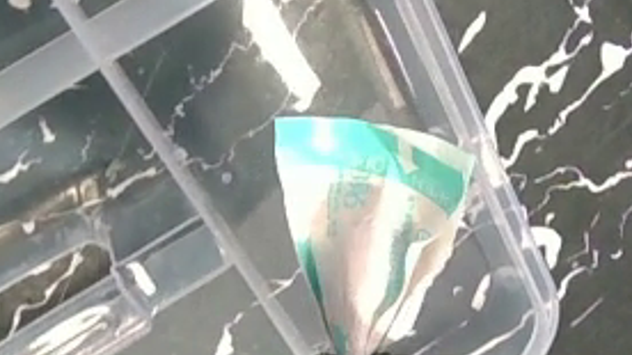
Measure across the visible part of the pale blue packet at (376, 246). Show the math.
Actual span ≈ 2.5 cm
Endpoints: (296, 246), (452, 246)
Span in pixels = 452 − 296 = 156 px
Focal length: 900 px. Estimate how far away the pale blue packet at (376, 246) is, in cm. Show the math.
Depth = focal length × actual span ÷ span in pixels = 900 × 2.5 ÷ 156 = 14.4 cm
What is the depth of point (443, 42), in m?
0.200
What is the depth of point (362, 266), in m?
0.141
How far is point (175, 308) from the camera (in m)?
0.207
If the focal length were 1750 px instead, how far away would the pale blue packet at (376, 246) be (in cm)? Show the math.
Depth = focal length × actual span ÷ span in pixels = 1750 × 2.5 ÷ 156 = 28.0 cm
